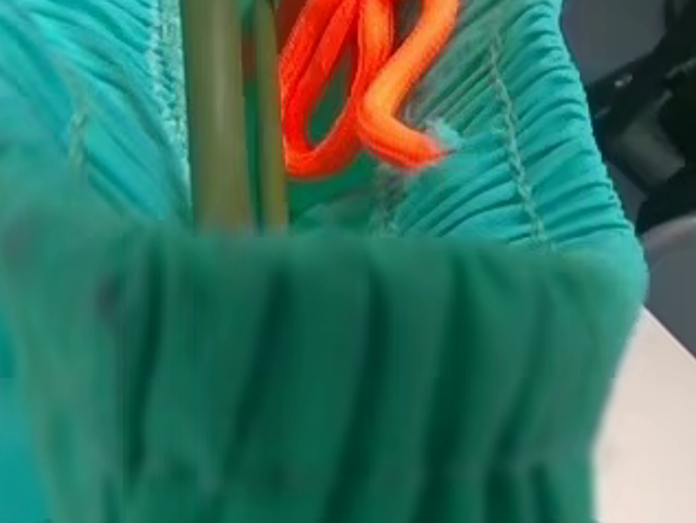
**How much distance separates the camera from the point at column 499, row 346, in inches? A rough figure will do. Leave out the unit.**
3

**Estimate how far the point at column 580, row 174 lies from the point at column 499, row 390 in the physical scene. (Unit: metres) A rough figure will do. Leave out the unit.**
0.05

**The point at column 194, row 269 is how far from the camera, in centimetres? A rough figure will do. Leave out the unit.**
7

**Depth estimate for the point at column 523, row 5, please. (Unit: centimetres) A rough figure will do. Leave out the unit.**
12

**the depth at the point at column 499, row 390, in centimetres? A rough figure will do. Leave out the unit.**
7

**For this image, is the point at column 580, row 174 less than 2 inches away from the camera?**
No.

